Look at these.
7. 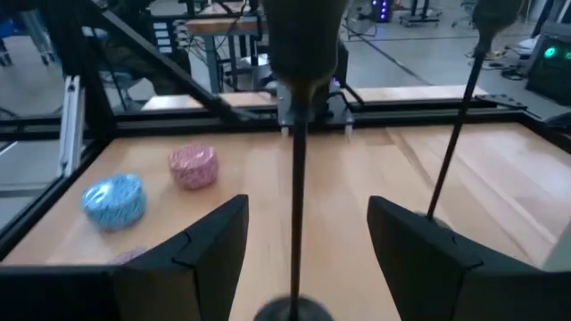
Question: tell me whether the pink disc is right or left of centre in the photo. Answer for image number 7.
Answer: Left

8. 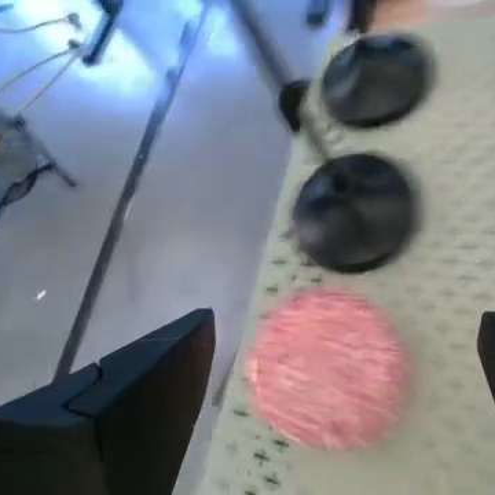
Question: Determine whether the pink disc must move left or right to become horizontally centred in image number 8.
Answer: Left

